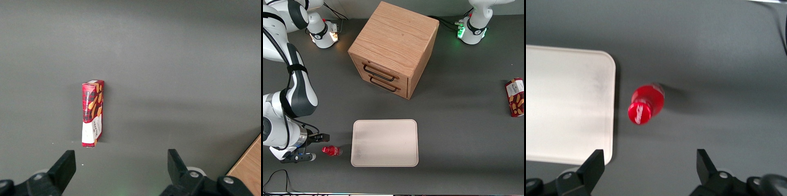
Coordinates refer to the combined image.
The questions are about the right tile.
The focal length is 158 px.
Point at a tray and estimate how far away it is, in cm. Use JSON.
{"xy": [567, 102], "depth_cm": 35.7}
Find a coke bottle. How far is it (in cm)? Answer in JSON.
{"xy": [646, 104], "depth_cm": 17.8}
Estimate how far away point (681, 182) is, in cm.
38.4
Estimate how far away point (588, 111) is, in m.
0.360
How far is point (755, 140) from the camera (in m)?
0.364
